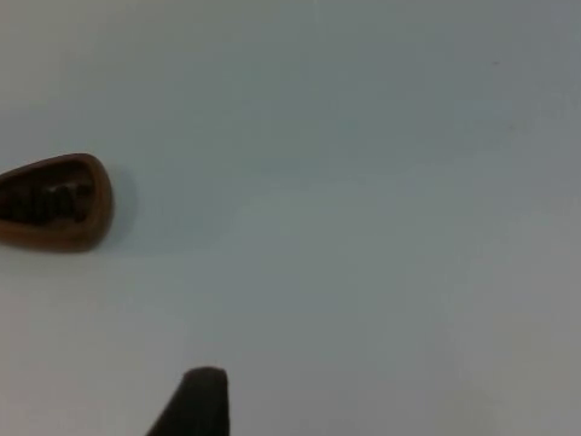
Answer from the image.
The camera is separated from point x=384, y=400 by 41.4 cm.
Measured from the camera, point x=272, y=155 is 53.7 cm away.
Point x=176, y=100 lies at roughly 57.6 cm from the camera.
The camera sees point x=75, y=278 at a depth of 46.7 cm.
From the viewpoint of this photo, point x=555, y=280 is 46.6 cm away.
The z-distance from the camera to point x=470, y=423 is 40.6 cm.
The distance between the camera and point x=533, y=109 comes out to 56.6 cm.
The direct distance between point x=533, y=109 and point x=75, y=278 works out to 35.6 cm.
